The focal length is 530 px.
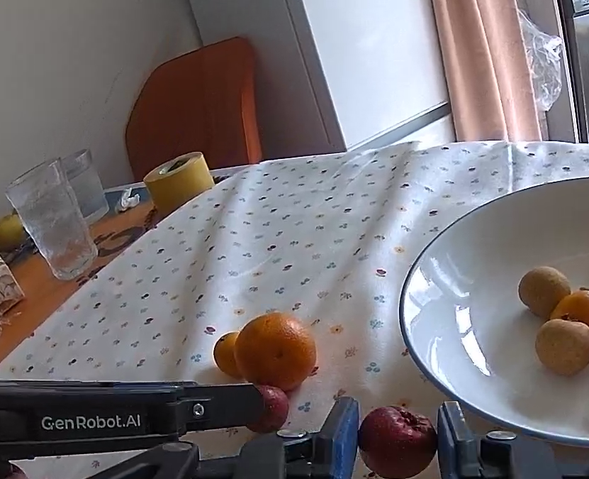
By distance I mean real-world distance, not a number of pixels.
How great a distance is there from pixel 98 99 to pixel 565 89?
1342mm

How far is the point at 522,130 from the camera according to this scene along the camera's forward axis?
1244mm

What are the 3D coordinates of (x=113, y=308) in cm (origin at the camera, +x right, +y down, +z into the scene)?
(-16.3, 5.7, 44.8)

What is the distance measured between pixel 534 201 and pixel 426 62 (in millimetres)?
949

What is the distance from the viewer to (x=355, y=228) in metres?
0.419

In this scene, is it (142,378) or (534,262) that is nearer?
(534,262)

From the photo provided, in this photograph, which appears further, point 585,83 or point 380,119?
point 585,83

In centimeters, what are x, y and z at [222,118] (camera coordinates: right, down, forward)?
(-17.0, -27.4, 118.1)

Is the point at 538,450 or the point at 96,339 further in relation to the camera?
the point at 96,339

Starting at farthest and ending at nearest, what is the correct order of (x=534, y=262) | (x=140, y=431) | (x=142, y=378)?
1. (x=142, y=378)
2. (x=534, y=262)
3. (x=140, y=431)

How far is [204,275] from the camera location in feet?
1.343

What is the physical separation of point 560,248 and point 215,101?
3.418 ft

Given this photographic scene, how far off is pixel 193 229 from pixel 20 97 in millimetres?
981

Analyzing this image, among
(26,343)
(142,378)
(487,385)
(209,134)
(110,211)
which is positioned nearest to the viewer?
(487,385)

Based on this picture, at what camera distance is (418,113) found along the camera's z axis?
1.168 meters

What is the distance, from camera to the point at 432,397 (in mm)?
235

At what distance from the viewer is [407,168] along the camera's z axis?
0.464m

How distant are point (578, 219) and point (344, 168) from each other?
0.984 feet

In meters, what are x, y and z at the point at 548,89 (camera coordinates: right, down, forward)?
(0.712, -0.450, 1.363)

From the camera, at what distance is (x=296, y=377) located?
0.269 m

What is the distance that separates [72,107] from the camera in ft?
4.224

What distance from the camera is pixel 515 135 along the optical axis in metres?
1.244

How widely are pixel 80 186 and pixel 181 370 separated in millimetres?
498
